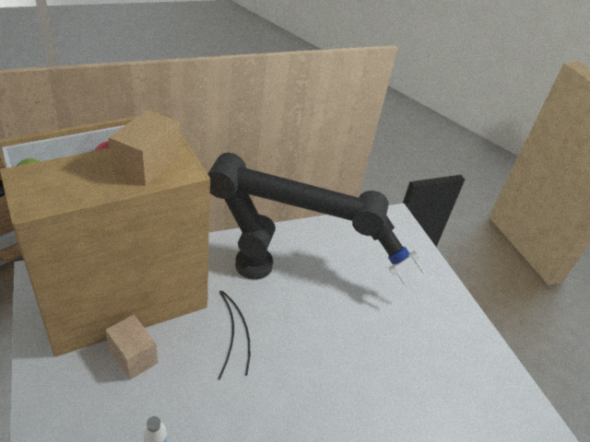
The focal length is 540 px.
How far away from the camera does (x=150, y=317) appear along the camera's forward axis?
4.795ft

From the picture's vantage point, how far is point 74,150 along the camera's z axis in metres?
1.37

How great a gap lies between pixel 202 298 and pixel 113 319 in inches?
9.79

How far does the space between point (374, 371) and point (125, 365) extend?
0.65 meters

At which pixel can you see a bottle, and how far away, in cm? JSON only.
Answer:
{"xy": [154, 430], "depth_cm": 114.1}

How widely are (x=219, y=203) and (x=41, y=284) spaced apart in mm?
1007

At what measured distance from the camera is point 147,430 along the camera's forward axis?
1.15m

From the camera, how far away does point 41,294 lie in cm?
121.6

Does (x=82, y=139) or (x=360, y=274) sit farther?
(x=360, y=274)

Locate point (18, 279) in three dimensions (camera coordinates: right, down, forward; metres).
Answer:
(-0.807, 0.171, 1.546)

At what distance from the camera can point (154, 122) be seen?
122.1cm

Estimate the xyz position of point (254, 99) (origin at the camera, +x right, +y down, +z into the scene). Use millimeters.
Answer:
(-139, -419, 1873)

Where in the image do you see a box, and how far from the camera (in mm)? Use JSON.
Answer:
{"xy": [132, 346], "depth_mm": 1326}

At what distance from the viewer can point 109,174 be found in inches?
47.74

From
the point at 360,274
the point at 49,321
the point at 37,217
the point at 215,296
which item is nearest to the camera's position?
the point at 37,217

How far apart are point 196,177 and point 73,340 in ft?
1.80

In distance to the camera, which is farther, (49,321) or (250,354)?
(250,354)

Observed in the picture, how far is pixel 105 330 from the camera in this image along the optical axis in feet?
4.44

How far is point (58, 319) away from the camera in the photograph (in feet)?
4.25
